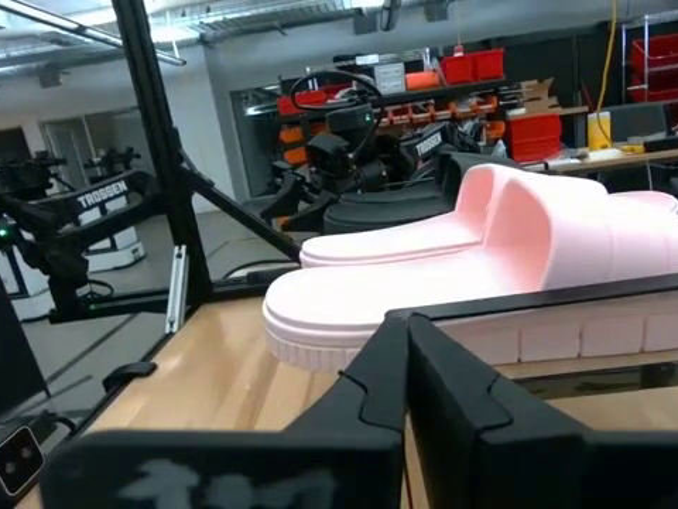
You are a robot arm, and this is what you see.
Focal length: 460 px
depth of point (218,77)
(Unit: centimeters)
467 centimeters from the camera.
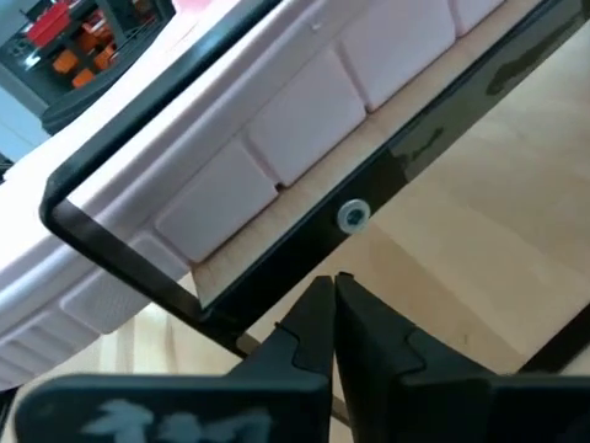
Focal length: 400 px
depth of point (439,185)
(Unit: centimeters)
28 centimeters from the camera.
